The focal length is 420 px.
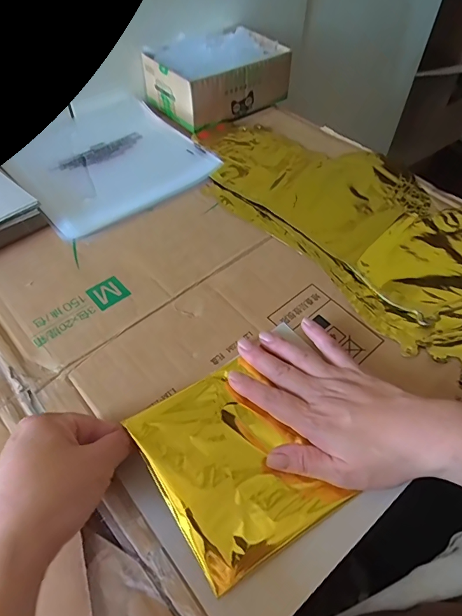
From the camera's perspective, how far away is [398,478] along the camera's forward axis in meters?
0.286

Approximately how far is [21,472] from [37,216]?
12.68 inches

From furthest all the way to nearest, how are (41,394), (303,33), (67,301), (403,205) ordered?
(303,33) → (403,205) → (67,301) → (41,394)

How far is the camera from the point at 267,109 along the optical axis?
2.105 feet

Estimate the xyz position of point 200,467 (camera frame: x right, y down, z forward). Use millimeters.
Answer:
(-22, 115, 298)

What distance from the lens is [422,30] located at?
108.7 centimetres

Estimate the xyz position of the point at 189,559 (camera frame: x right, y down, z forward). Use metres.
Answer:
(-0.028, 0.168, 0.278)

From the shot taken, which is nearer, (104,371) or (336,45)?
(104,371)

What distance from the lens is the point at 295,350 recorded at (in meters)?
0.357

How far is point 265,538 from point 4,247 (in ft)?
1.275

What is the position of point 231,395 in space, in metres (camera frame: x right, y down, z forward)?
(0.001, 0.073, 0.345)

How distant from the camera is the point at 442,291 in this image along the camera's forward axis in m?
0.424

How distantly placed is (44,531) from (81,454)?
0.049 meters

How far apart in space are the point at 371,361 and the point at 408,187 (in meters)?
0.267

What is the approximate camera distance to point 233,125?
0.602 metres

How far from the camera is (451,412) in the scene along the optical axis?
0.946 feet

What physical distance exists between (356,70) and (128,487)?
4.745ft

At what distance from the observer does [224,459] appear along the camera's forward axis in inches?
12.05

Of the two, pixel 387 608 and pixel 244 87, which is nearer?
pixel 387 608

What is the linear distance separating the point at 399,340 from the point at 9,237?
417 mm

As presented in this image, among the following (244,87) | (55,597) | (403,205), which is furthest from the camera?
(244,87)

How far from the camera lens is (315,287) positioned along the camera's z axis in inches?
16.59

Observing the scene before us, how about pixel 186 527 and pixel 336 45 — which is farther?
pixel 336 45
